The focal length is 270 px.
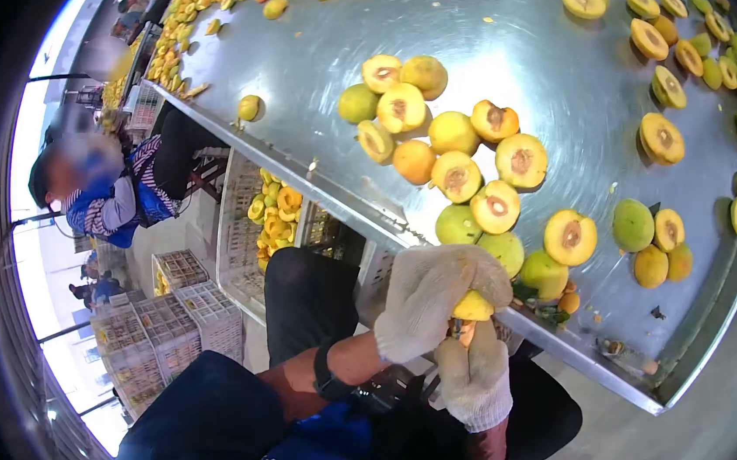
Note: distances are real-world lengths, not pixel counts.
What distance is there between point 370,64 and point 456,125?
149 millimetres

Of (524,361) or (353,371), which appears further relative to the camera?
(524,361)

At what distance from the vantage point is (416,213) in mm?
364

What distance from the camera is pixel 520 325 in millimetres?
252

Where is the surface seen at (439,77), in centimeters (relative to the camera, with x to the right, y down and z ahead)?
(8.6, -20.1, 30.2)

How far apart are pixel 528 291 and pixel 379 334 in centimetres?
17.8

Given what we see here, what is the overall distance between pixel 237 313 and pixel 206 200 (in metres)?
0.650

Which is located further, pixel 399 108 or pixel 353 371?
pixel 399 108

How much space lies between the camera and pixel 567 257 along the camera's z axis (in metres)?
0.238

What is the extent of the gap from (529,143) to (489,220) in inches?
4.02

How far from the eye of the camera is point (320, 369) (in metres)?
0.266

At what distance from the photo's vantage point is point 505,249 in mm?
275

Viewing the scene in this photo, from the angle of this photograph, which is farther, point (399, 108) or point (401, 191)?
point (401, 191)

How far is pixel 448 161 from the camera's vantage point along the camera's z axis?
0.299m

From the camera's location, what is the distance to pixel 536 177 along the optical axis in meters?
0.259

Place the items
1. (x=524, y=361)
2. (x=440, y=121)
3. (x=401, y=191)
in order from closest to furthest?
1. (x=440, y=121)
2. (x=401, y=191)
3. (x=524, y=361)

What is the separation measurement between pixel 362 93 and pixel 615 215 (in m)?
0.378

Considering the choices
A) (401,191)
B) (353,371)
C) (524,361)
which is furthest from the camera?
(524,361)

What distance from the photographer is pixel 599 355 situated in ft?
0.761

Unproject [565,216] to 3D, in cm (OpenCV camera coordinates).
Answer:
(21.5, -1.8, 23.8)

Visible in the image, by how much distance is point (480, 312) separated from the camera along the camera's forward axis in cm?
18.9

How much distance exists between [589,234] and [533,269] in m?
0.081

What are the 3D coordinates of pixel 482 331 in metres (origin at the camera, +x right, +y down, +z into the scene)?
(0.104, 0.094, 0.220)
